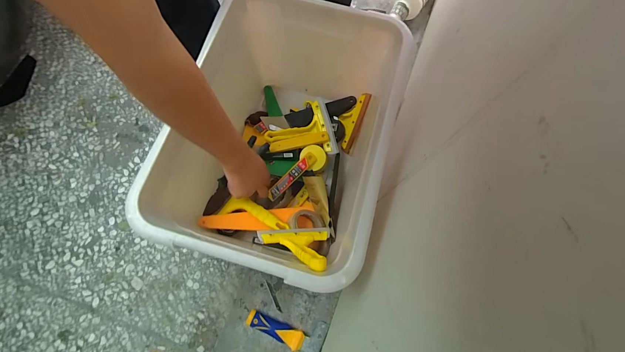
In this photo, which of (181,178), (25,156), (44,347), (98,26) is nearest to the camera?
(98,26)

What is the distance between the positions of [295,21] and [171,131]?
31.9cm

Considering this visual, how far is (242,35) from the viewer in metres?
0.585

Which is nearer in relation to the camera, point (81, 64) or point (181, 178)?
point (181, 178)

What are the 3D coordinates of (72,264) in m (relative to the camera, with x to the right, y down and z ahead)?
(-0.516, 0.190, 0.630)

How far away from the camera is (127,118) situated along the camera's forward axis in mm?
731

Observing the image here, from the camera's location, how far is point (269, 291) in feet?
2.031

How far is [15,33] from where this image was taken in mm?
731

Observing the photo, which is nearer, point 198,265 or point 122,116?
point 198,265

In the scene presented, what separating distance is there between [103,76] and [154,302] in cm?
57.9

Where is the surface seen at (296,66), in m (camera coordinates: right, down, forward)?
(-0.037, -0.243, 0.652)

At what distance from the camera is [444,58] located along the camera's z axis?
1.452 ft

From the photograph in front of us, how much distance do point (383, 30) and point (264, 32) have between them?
0.764 feet

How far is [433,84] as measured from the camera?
0.460 m

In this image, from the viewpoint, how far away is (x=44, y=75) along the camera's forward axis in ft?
2.484

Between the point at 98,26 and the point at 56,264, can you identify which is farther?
the point at 56,264

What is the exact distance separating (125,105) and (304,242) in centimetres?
58.1

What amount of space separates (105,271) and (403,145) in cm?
66.5

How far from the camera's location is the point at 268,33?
1.927ft

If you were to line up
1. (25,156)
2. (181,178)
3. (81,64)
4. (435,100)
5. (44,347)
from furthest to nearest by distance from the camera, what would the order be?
(81,64), (25,156), (44,347), (181,178), (435,100)

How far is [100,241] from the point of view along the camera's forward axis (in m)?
0.643

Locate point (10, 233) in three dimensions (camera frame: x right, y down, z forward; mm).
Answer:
(-667, 126, 648)

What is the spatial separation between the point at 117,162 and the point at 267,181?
40.1 cm
